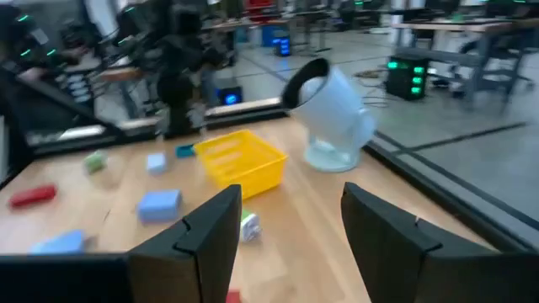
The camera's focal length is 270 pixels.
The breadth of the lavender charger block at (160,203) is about 5.9 centimeters.
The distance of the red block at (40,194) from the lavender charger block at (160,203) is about 25.1 centimeters.
